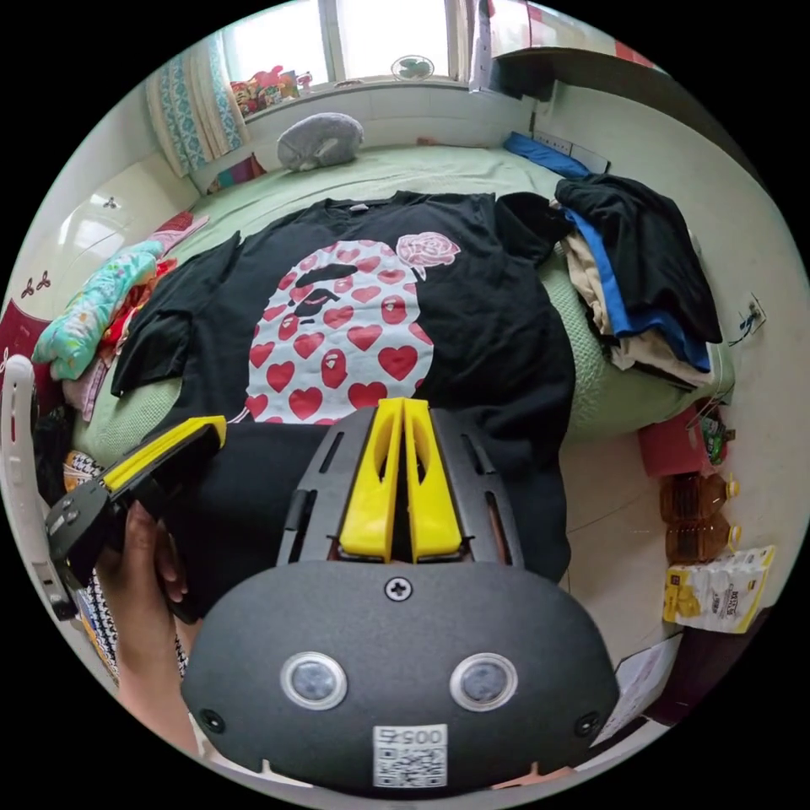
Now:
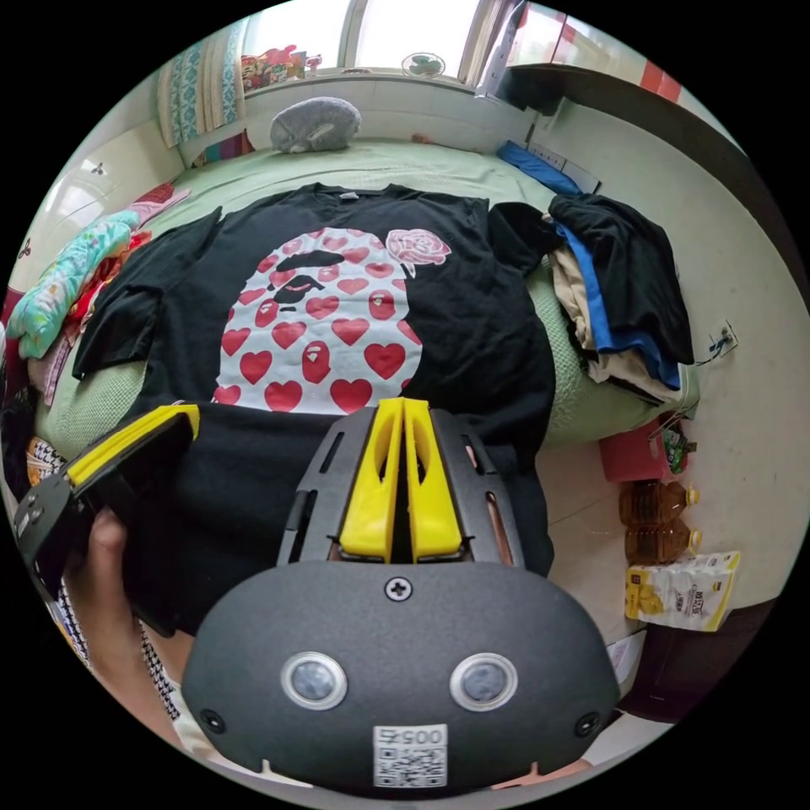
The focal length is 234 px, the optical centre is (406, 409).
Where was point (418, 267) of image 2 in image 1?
[428, 270]
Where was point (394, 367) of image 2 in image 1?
[407, 368]
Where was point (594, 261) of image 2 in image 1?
[604, 242]
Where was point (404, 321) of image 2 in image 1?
[416, 323]
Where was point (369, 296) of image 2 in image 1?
[382, 302]
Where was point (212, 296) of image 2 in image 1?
[238, 315]
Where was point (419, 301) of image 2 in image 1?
[430, 303]
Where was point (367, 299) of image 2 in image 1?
[380, 305]
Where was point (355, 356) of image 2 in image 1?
[370, 360]
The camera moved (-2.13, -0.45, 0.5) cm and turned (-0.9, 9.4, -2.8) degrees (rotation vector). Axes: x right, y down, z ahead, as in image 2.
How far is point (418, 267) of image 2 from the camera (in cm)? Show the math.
Match in image 1: (428, 270)
Lens distortion: too large to triangulate
Estimated depth: about 25.3 cm
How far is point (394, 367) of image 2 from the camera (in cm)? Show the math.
Match in image 1: (407, 368)
Lens distortion: small
With the camera's turn undone = (407, 368) rotated by (0.9, -9.4, 2.8) degrees = (370, 363)
Parallax in x = 370 - 394 = -24 px
Pixels from centre = 370 - 406 = -36 px
Depth = (focal length * move right - pixels from centre * move ahead) / parallax = (234 * (-2.13) - (-36) * 0.5) / (-24) = (-498.42 - (-18)) / (-24) = -480.42 / (-24) = 20.0 cm
